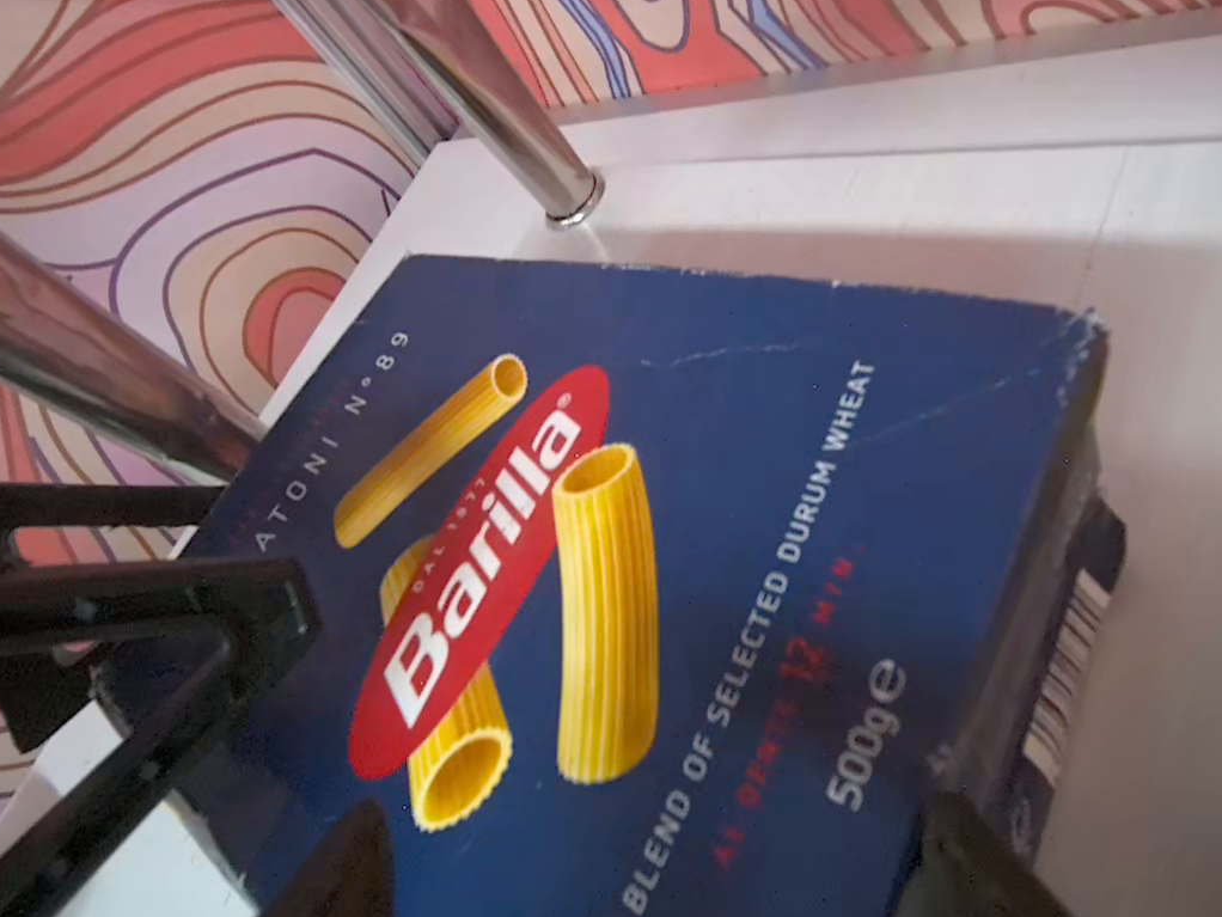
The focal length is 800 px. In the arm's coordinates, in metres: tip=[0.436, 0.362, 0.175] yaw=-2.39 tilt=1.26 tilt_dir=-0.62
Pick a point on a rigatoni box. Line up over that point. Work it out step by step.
Rigatoni box: at (722, 475)
Spot straight below the gripper: (709, 876)
Offset right in the picture ≈ 0.008 m
Offset up in the picture ≈ 0.057 m
Picture right, in the arm's axes = (cos(yaw), sin(yaw)) = (cos(-2.39), sin(-2.39)) = (-0.731, -0.683)
Picture up, in the arm's axes = (-sin(yaw), cos(yaw)) = (0.683, -0.731)
Move = offset right × picture right + offset up × picture up = 0.008 × (-0.731, -0.683) + 0.057 × (0.683, -0.731) = (0.033, -0.047) m
New position = tip + move = (0.436, 0.362) + (0.033, -0.047) = (0.469, 0.315) m
Distance to move = √(0.033² + (-0.047)²) = 0.057 m
Lined up already (within 0.02 m)? 0.057 ≥ 0.02, so no
